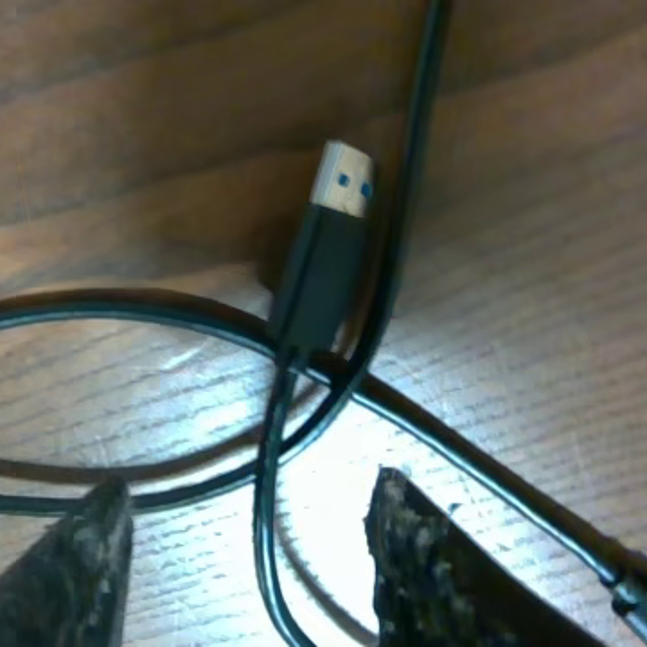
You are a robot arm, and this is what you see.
what length is the black USB plug at (x=315, y=293)
In cm, please. Format: JSON
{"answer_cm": 4.5}
What's the grasp width for the black USB plug at (x=315, y=293)? In cm, please. Format: JSON
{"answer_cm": 1.5}
